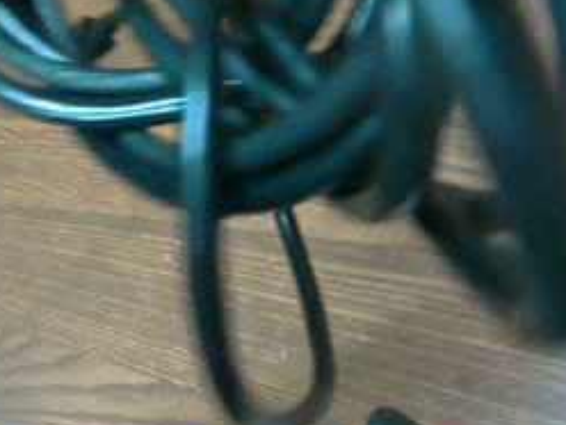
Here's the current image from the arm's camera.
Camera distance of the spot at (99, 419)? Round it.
The spot at (99, 419) appears at a camera distance of 44 centimeters.

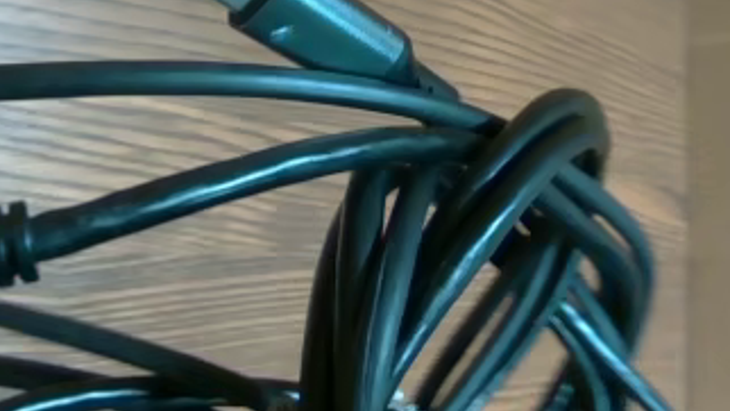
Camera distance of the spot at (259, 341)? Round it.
The spot at (259, 341) appears at a camera distance of 39 centimeters.

